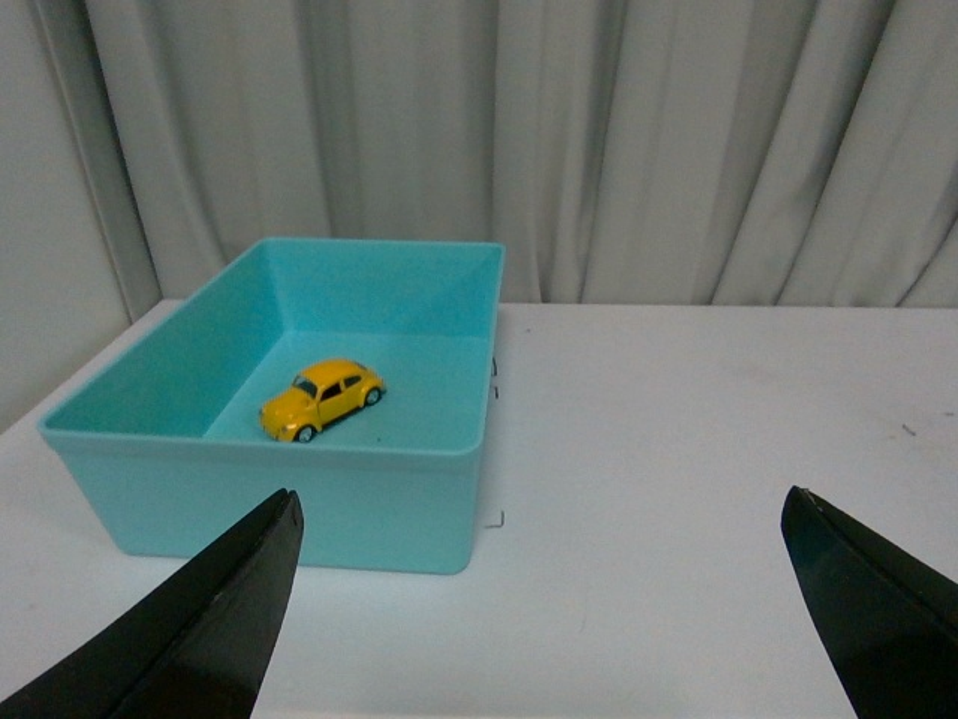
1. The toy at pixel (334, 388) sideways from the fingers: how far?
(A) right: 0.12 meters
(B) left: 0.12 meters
B
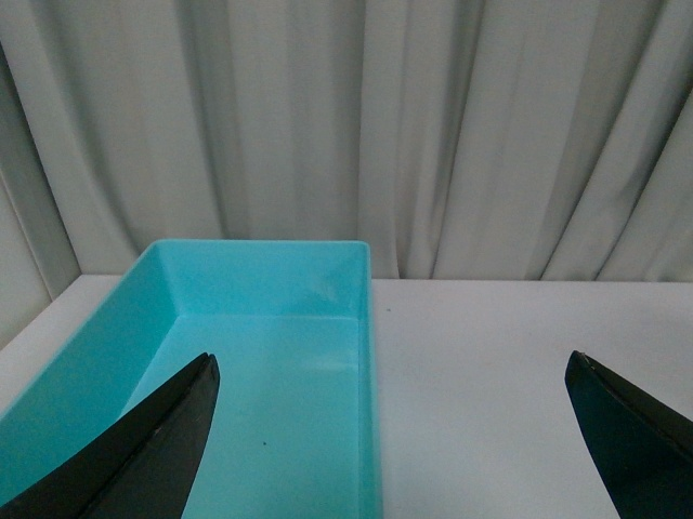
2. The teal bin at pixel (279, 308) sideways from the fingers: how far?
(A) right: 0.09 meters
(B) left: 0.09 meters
B
